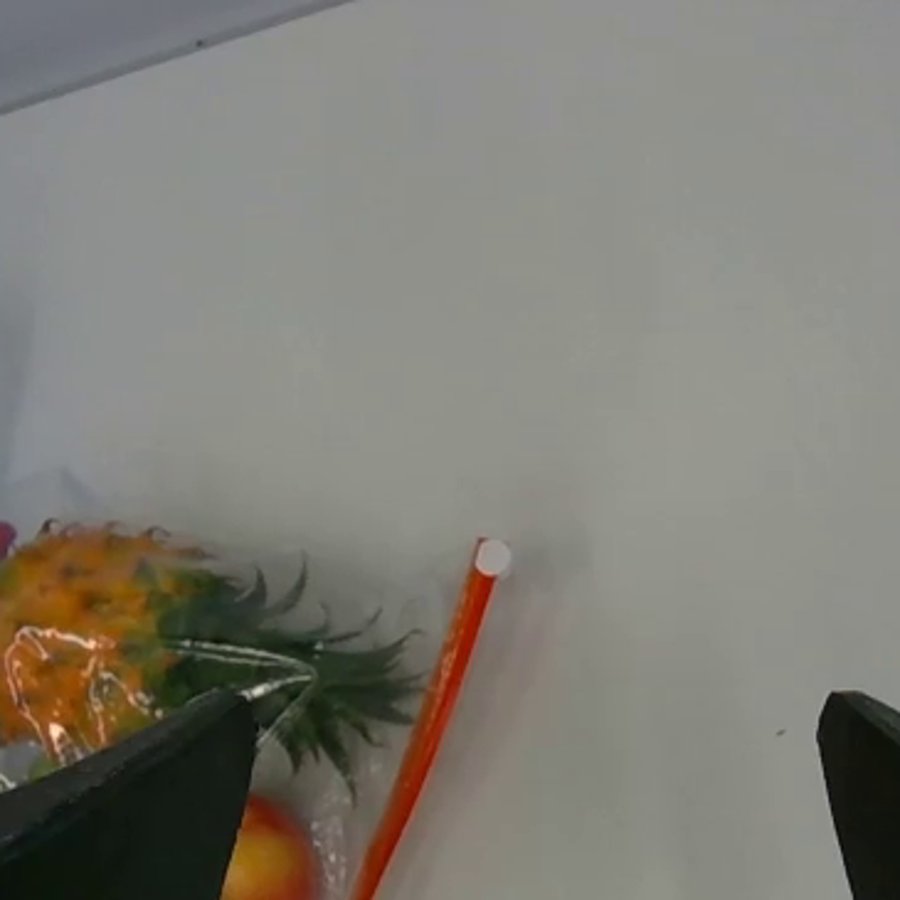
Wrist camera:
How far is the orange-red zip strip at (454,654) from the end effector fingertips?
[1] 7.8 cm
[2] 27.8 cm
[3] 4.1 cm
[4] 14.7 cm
[2] 27.8 cm
